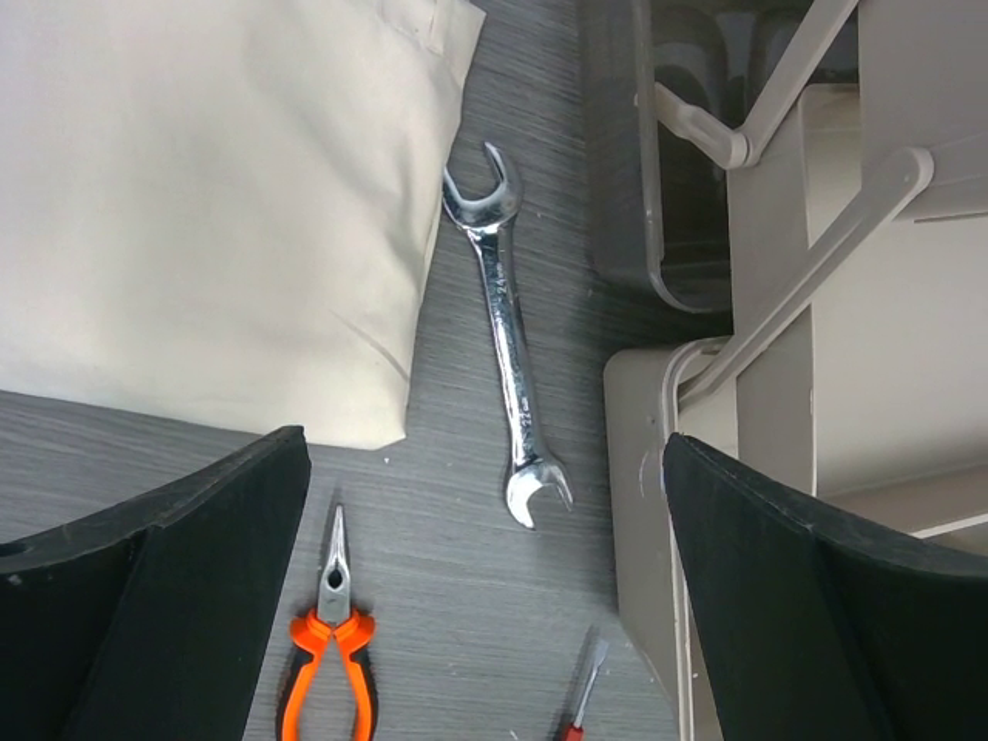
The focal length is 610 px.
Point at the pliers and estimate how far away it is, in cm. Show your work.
Location: (334, 618)
Edge pixels: (292, 622), (374, 622)
Apparent size = 374 - 292 = 82 px
Physical size ~ 4.5 cm
Depth = focal length * physical size / apparent size = 610 * 4.5 / 82 = 33.5 cm
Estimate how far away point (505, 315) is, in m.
0.35
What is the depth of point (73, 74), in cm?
24.9
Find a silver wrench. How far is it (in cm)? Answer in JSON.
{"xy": [485, 219], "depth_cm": 34.1}
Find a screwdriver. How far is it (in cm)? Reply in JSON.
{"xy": [595, 656], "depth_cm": 39.7}
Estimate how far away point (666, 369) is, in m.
0.27
